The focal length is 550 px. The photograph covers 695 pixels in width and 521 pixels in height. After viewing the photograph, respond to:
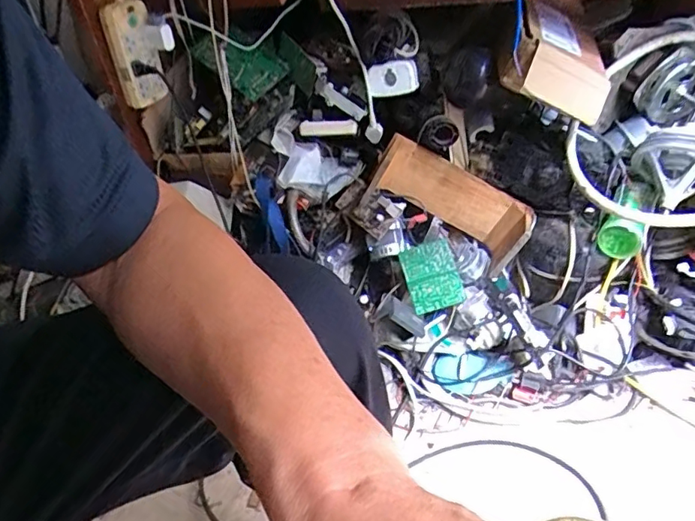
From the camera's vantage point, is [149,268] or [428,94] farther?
[428,94]

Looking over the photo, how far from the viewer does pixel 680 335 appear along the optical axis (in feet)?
2.924

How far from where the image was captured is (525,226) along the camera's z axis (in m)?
1.006

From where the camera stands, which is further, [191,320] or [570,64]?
[570,64]

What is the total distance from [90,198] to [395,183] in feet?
2.647

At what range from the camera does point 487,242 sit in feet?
3.533

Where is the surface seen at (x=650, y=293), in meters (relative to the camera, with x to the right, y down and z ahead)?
(0.541, 0.060, 0.974)

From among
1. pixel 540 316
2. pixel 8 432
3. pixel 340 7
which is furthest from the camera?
pixel 540 316

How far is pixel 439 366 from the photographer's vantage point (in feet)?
3.311

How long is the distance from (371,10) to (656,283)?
0.716 metres

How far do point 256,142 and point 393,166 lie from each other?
26.4cm

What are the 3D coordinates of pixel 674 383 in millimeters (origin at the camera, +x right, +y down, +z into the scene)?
(542, 205, 904)

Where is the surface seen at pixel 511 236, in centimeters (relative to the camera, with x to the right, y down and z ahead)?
(31.2, -4.5, 103.9)

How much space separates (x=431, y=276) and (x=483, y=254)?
139 millimetres

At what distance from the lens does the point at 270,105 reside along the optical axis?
1.067 m

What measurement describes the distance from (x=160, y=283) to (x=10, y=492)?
226mm

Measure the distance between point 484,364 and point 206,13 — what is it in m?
0.777

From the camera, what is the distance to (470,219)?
3.522 ft

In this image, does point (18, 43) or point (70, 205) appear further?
point (70, 205)

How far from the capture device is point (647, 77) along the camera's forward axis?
0.951m

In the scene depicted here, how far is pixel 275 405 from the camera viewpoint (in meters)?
0.232

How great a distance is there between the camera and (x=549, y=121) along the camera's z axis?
3.332ft

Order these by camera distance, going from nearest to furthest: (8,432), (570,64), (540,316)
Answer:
(8,432)
(570,64)
(540,316)
